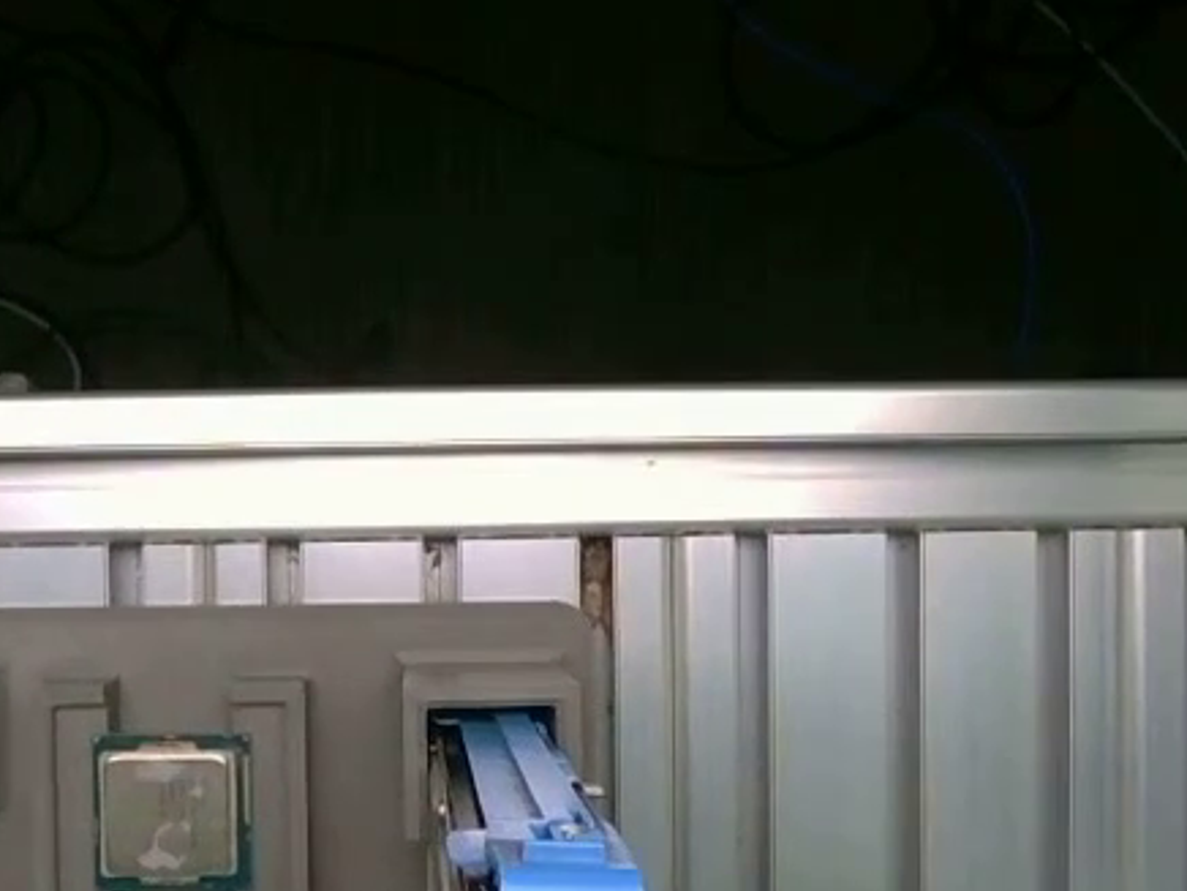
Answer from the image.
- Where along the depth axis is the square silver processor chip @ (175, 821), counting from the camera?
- 25.3 cm.
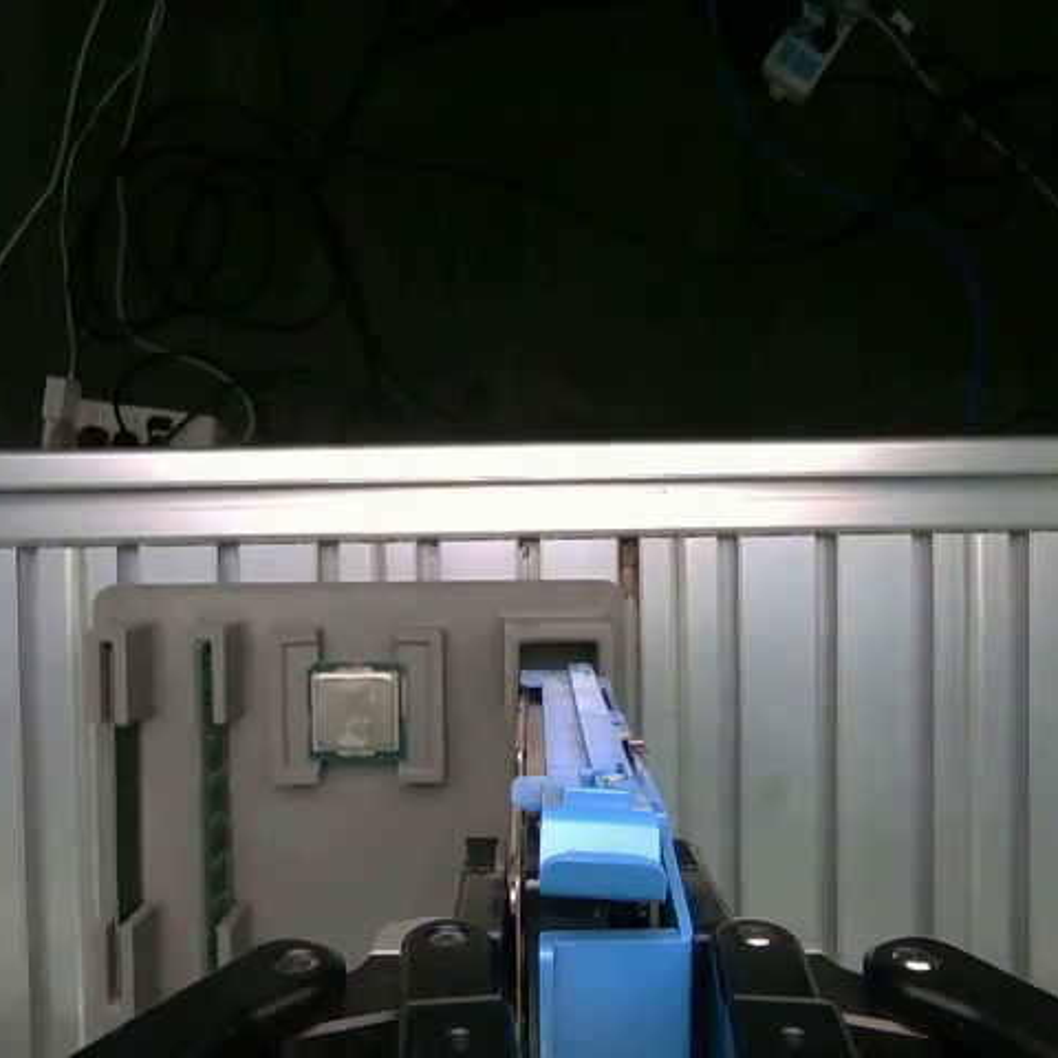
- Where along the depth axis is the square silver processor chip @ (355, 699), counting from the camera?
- 32.6 cm.
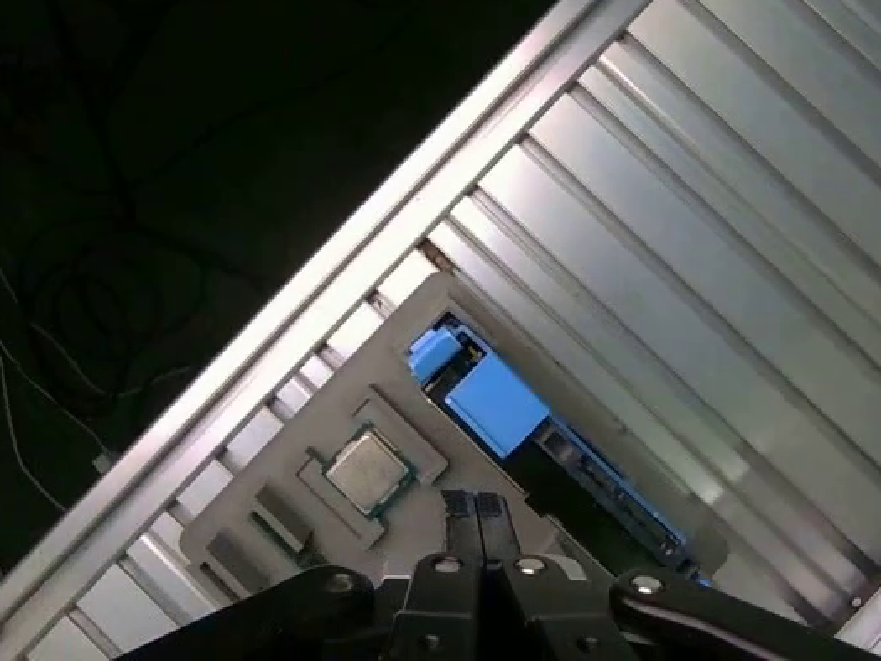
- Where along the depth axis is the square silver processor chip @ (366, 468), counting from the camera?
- 34.0 cm.
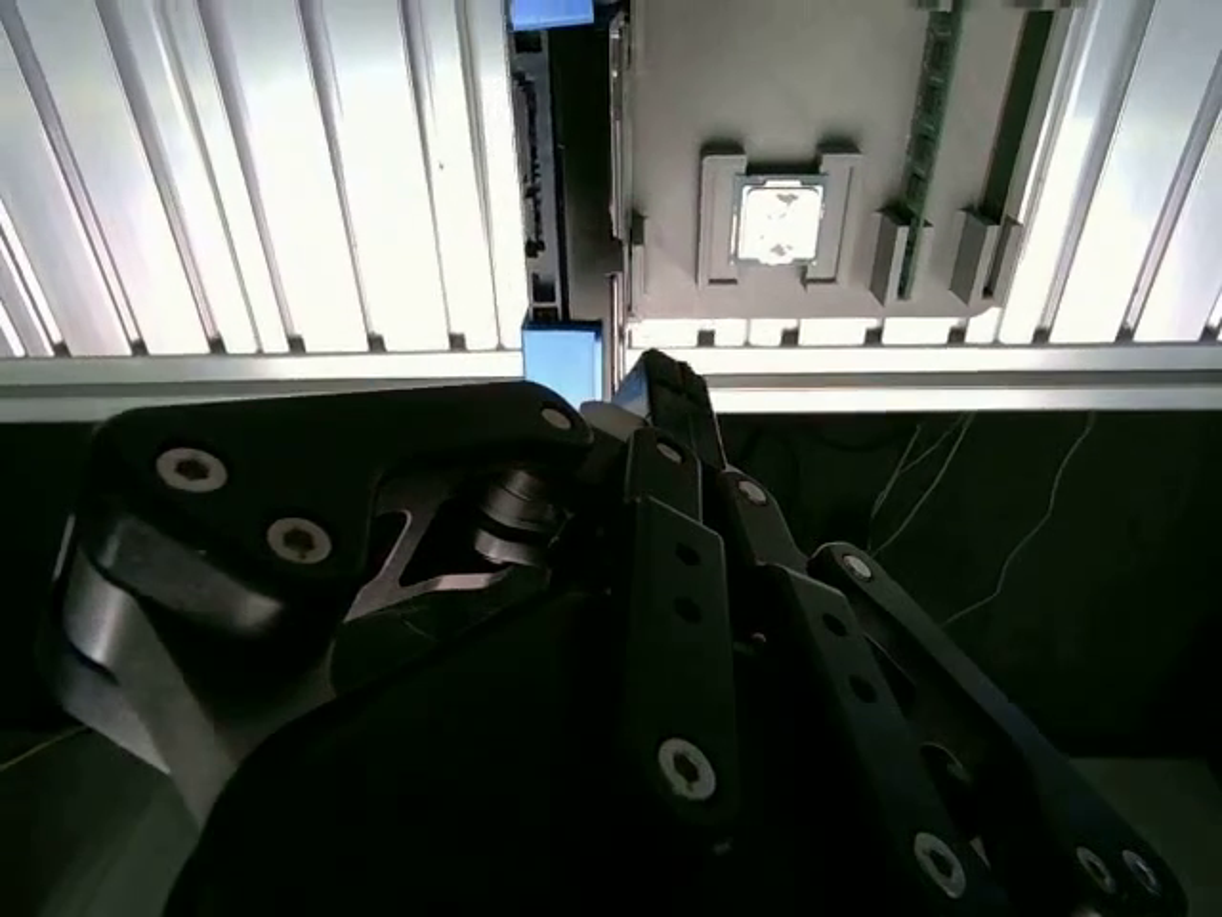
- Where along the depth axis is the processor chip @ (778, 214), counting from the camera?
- 31.0 cm.
